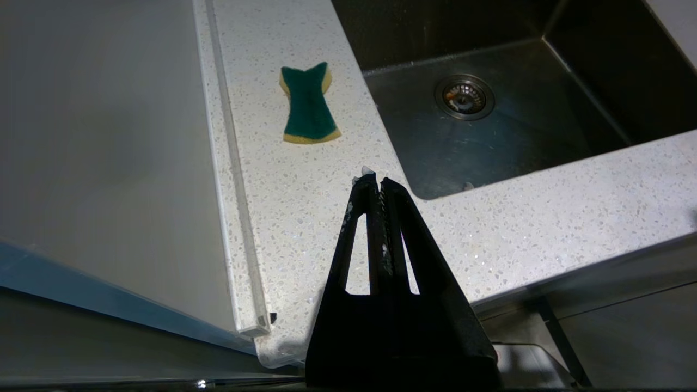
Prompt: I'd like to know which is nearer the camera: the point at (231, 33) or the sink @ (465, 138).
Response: the point at (231, 33)

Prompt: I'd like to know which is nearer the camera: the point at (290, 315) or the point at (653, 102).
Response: the point at (290, 315)

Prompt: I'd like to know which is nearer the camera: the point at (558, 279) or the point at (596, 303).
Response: the point at (558, 279)

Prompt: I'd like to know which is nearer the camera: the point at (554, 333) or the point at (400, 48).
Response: the point at (400, 48)

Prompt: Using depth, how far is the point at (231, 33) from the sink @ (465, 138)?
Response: 429 millimetres

